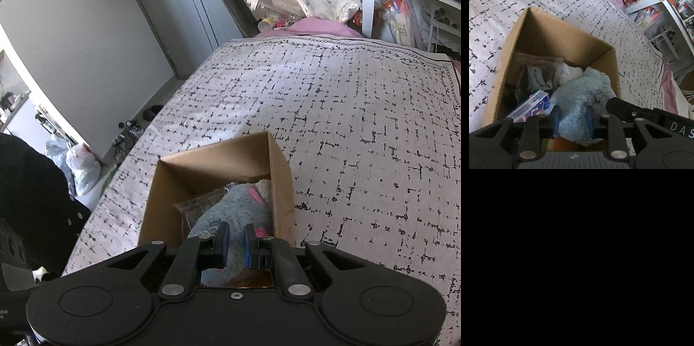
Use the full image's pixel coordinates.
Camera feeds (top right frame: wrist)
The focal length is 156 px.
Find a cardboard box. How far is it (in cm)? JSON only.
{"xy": [560, 41], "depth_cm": 23.9}
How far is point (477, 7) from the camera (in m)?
0.230
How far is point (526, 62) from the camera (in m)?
0.213
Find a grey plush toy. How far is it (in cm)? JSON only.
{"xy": [582, 95], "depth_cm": 14.7}
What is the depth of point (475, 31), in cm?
21.6
